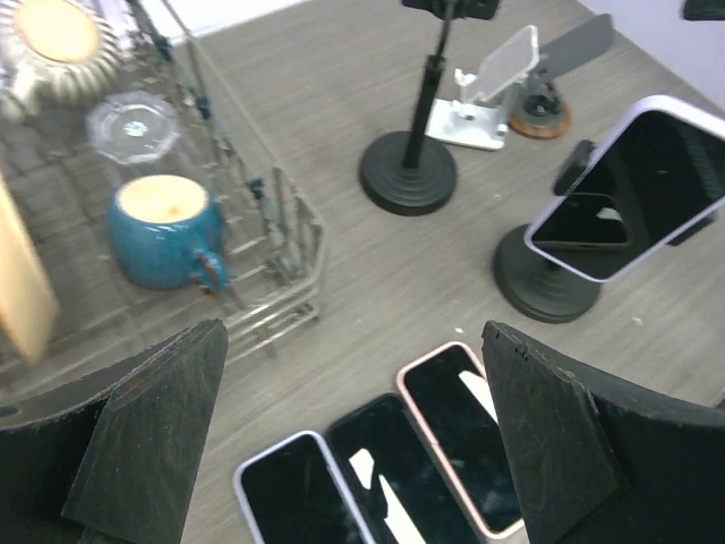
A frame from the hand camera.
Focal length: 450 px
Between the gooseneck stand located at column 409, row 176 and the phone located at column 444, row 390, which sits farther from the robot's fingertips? the gooseneck stand
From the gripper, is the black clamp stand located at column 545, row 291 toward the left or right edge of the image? right
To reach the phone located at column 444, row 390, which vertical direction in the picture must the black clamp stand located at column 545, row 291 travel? down
